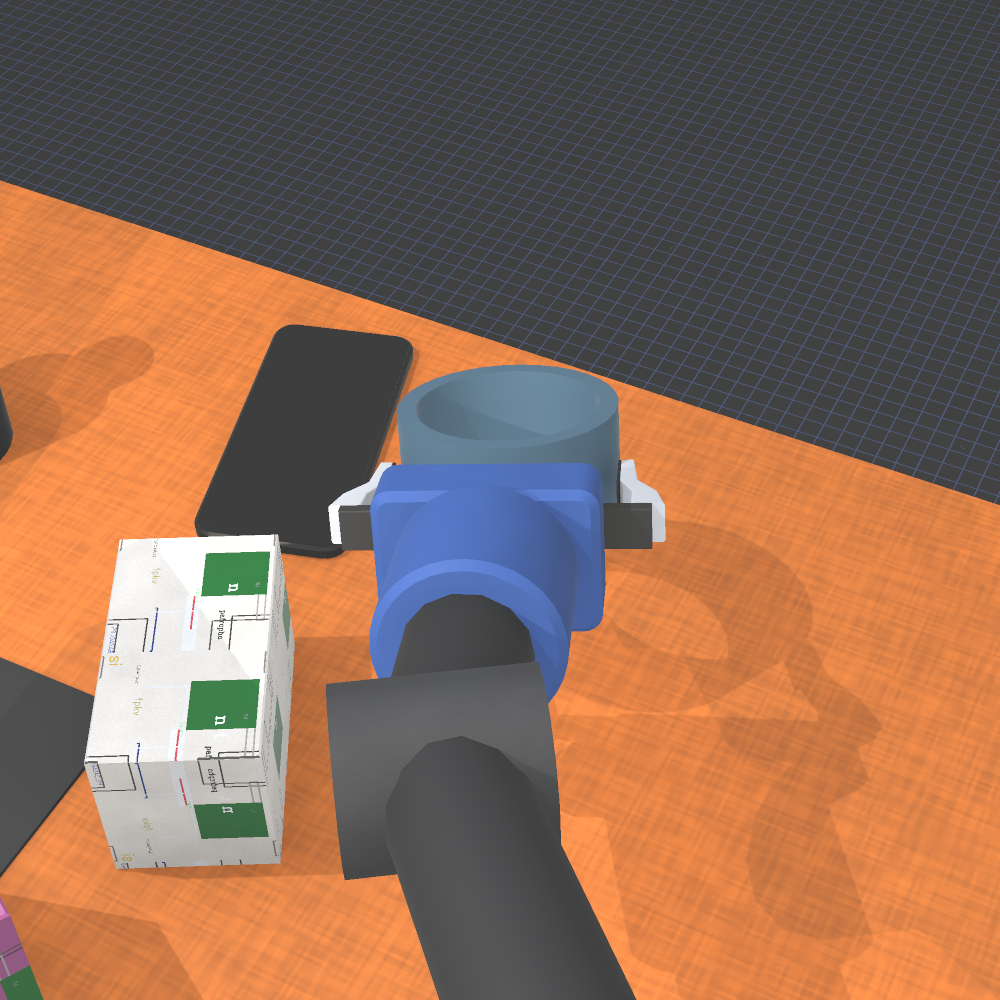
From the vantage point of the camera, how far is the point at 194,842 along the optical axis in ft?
2.43

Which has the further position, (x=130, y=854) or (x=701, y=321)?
(x=701, y=321)

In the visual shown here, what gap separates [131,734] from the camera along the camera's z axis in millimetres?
708

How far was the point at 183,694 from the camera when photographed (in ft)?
2.37

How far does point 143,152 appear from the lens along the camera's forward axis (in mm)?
2695

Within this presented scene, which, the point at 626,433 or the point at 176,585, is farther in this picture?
the point at 626,433

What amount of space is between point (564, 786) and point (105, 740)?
19.7 cm

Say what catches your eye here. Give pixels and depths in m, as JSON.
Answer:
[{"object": "box", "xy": [194, 703], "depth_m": 0.718}]

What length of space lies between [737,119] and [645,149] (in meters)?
0.16

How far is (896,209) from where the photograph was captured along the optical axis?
2.57 m

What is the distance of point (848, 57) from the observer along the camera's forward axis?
284.1 centimetres

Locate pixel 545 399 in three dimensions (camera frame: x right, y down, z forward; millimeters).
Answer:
(20, -43, 785)

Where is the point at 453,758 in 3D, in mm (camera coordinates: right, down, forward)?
(-13, 73, 514)

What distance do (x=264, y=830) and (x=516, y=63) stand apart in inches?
89.19

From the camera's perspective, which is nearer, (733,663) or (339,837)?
(339,837)

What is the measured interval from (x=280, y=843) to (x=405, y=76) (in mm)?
2220

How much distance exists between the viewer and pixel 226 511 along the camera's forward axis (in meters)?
0.88

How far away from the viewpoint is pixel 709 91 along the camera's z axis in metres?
2.78
